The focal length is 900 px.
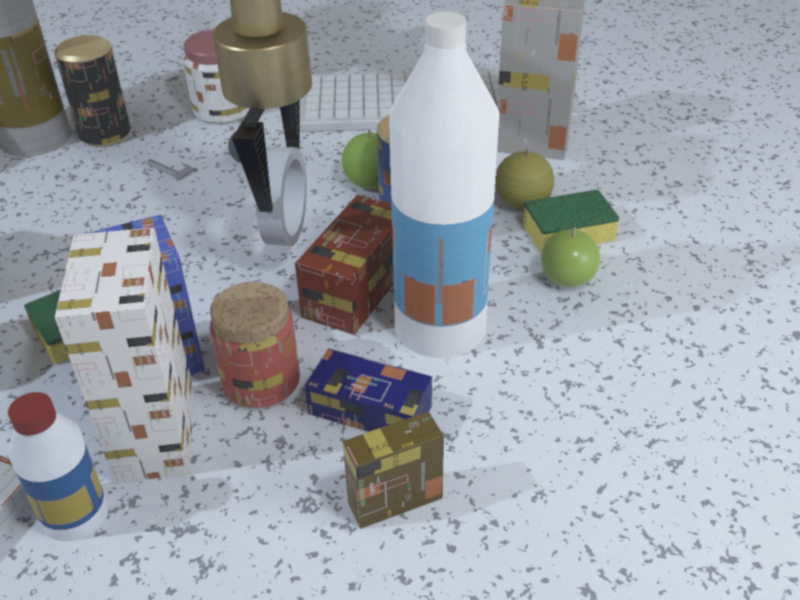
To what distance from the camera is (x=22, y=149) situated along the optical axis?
3.660 ft

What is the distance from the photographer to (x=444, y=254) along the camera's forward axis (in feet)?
2.507

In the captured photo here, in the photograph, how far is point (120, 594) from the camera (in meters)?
0.666

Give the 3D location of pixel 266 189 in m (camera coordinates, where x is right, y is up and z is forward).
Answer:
(-0.122, 0.101, 0.823)

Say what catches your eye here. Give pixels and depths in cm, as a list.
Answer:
- box [348,266]: 83.8 cm

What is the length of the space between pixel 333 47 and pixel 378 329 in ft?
2.023

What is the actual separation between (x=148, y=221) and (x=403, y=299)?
0.235 meters

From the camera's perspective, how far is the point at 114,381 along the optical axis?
2.188 feet

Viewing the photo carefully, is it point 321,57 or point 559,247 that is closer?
point 559,247

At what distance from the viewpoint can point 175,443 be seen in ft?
2.361

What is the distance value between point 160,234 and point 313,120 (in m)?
0.426

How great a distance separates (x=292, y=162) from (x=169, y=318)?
0.255 metres

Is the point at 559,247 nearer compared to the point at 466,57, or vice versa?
the point at 466,57

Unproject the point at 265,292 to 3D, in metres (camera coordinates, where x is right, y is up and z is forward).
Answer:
(-0.115, 0.006, 0.774)

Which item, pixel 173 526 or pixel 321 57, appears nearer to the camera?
pixel 173 526

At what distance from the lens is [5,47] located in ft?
3.383

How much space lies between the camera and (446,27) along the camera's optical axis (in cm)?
66.4

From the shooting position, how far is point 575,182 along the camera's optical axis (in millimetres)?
1061
